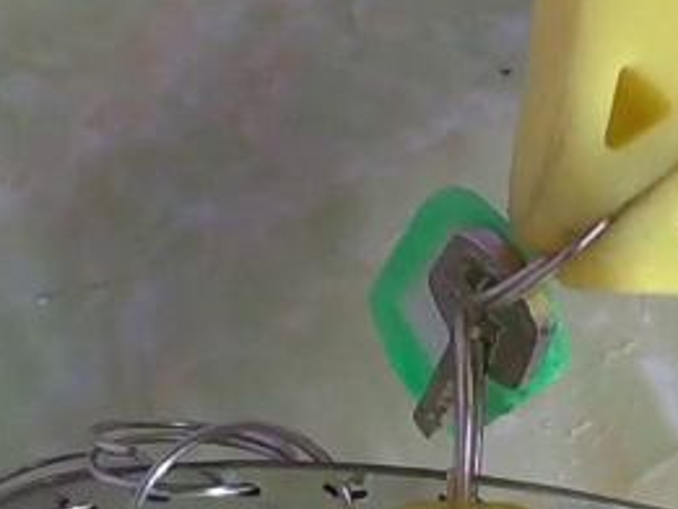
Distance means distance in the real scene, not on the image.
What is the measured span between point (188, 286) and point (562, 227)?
8.20 inches

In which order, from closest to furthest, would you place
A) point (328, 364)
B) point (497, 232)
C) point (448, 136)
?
point (497, 232), point (328, 364), point (448, 136)

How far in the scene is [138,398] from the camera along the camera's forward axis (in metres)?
0.262

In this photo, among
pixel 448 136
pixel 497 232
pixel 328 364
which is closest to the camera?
pixel 497 232

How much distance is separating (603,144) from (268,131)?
0.776 feet

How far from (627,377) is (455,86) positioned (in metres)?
0.107

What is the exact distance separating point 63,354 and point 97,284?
21 millimetres

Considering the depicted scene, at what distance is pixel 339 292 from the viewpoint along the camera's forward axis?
0.926 ft

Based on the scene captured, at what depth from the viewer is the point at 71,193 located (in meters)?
0.290

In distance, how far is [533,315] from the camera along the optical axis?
0.088 metres

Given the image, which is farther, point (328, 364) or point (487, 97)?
point (487, 97)

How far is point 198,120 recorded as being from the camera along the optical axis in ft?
1.005

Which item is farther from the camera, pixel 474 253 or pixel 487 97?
pixel 487 97

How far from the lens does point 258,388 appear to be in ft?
0.875

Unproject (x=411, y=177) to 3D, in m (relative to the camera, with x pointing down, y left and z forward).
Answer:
(-0.023, -0.022, 0.304)

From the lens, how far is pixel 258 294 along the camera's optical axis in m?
0.280

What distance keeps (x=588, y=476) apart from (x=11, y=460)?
141 millimetres

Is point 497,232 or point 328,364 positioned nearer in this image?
point 497,232

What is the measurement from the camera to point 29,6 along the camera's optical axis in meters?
0.321

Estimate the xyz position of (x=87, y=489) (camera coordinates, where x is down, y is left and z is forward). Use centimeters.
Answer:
(2.7, 2.9, 12.5)

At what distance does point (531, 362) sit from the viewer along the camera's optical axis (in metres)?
0.094

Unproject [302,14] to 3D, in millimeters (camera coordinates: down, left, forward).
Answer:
(-78, 11, 331)
